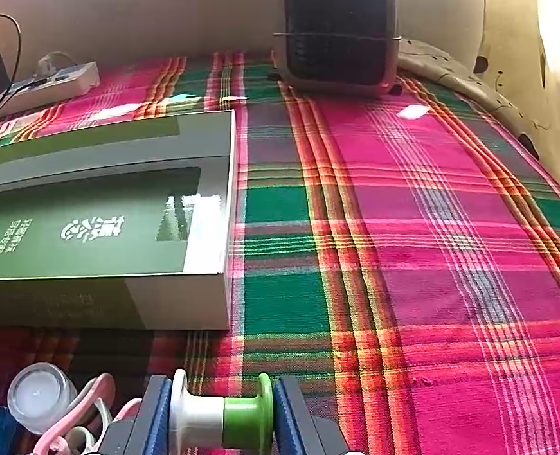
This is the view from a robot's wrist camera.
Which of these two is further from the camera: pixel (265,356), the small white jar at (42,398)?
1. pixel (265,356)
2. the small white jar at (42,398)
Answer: 1. pixel (265,356)
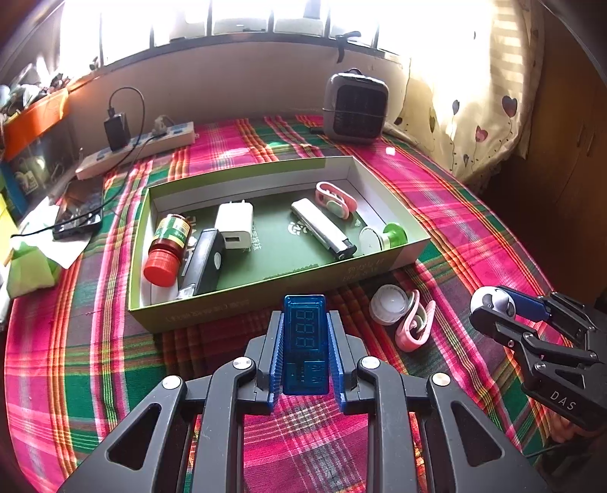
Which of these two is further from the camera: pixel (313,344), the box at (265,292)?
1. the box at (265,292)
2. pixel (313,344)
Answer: 1. the box at (265,292)
